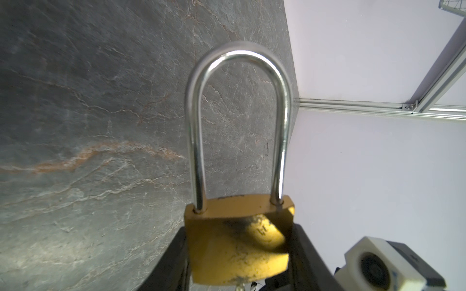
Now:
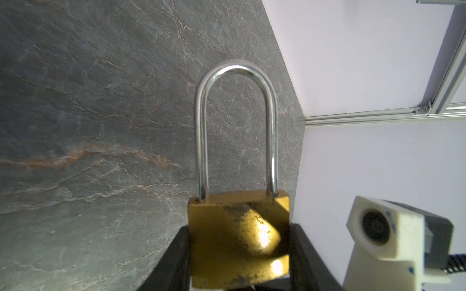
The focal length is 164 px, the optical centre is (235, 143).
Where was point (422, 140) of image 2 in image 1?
[401, 135]
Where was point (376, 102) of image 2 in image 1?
[370, 94]
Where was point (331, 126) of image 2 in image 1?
[323, 111]
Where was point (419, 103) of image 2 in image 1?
[407, 100]
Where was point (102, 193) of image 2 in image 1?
[112, 190]
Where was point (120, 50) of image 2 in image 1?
[126, 33]
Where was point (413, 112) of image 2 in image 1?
[400, 108]
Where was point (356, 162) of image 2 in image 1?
[340, 149]
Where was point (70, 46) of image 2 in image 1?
[69, 30]
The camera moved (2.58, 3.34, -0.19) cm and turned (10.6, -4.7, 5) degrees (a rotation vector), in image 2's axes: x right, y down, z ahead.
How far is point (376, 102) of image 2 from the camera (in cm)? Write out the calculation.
Same point in image 1: (370, 94)
Lens distortion: small
Without the rotation = (370, 94) rotated by (-10.6, 4.7, -5) degrees = (384, 111)
Disparity in y = 111 − 102 = 9 px, too small to triangulate
Estimated depth ≈ 58.3 cm
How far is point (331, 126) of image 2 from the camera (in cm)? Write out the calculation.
Same point in image 1: (323, 111)
Lens distortion: small
Without the rotation = (323, 111) rotated by (-10.6, 4.7, -5) degrees = (337, 133)
Disparity in y = 133 − 126 = 7 px, too small to triangulate
Estimated depth ≈ 70.0 cm
